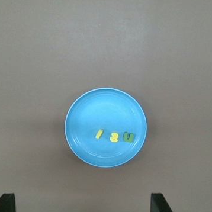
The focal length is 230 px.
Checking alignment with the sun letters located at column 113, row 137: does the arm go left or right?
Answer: Right
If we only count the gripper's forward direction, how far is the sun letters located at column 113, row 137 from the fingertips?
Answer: ~404 mm
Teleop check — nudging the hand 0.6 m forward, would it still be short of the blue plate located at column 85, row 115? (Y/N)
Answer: N
